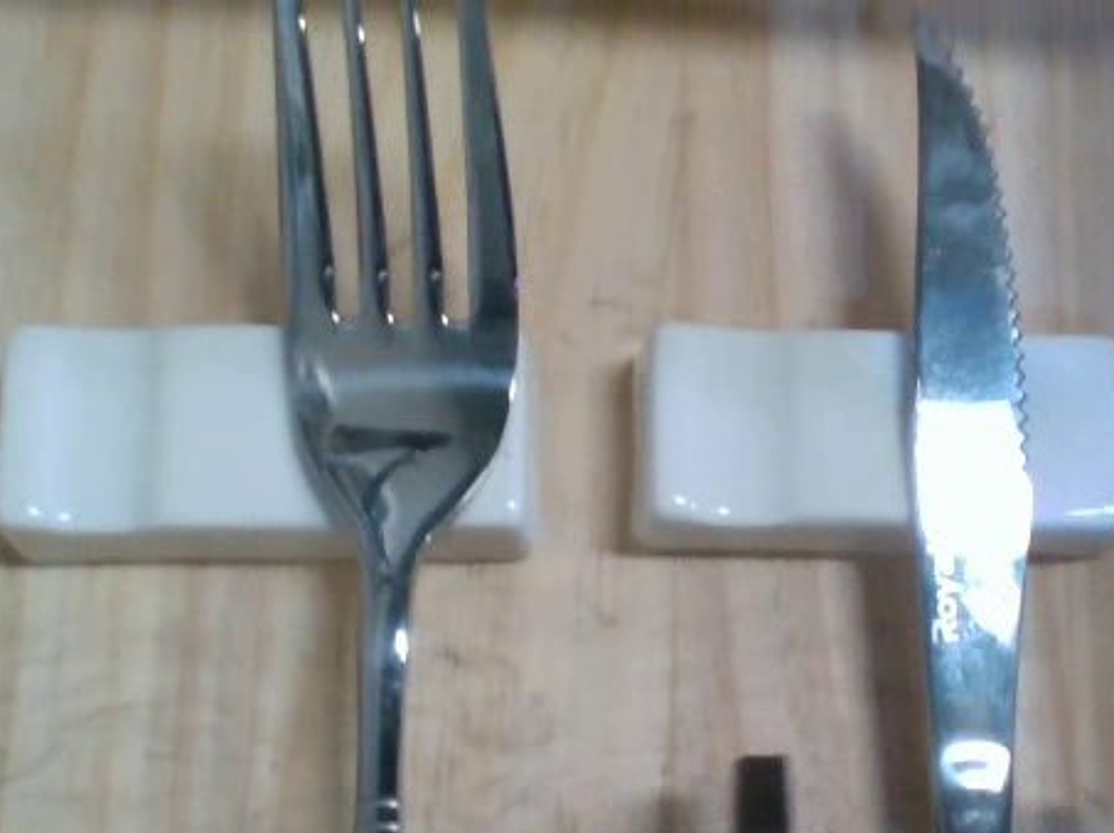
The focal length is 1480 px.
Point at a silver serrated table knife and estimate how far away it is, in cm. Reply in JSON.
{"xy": [967, 443], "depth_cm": 22.5}
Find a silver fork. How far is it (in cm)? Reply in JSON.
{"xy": [392, 372], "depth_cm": 21.1}
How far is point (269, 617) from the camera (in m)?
0.225
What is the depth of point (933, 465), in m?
0.224
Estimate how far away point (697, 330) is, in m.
0.225
